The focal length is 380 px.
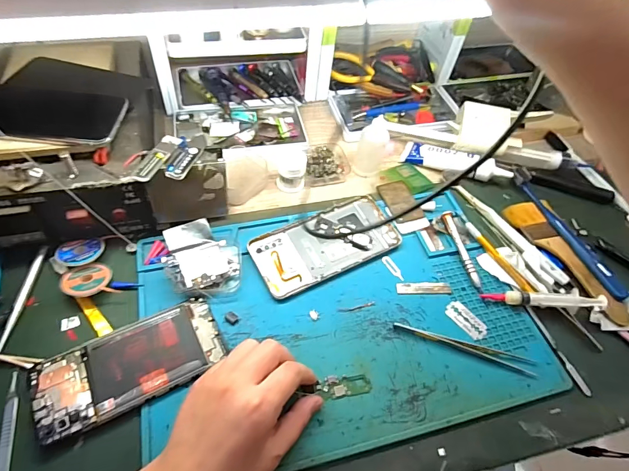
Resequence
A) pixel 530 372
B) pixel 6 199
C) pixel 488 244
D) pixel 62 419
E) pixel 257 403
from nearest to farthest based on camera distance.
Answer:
pixel 257 403, pixel 62 419, pixel 6 199, pixel 530 372, pixel 488 244

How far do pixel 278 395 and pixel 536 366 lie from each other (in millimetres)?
252

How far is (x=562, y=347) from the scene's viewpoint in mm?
389

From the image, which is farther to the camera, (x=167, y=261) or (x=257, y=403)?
(x=167, y=261)

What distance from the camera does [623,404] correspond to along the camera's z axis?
36.3 cm

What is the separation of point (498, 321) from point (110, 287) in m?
0.389

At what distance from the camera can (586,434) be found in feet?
1.128

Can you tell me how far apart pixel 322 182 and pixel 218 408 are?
0.306m

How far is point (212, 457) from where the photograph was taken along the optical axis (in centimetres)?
25.5

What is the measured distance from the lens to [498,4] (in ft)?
0.633

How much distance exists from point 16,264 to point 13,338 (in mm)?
82

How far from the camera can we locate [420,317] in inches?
15.48

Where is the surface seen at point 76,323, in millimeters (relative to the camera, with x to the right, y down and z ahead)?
(-228, 84, 354)

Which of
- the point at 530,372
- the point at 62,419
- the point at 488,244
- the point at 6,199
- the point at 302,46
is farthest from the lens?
the point at 302,46

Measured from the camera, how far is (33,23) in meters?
0.343

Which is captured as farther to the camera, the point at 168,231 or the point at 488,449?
the point at 168,231

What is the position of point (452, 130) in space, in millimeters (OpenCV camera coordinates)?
(188, -144, 538)

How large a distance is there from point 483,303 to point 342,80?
383 millimetres

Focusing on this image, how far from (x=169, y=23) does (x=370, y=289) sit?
0.395 meters

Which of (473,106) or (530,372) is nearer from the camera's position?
(530,372)

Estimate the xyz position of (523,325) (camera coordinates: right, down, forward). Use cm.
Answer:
(20.9, 9.0, 40.0)

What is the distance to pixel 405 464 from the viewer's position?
0.317 meters

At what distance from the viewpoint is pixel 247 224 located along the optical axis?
436 millimetres
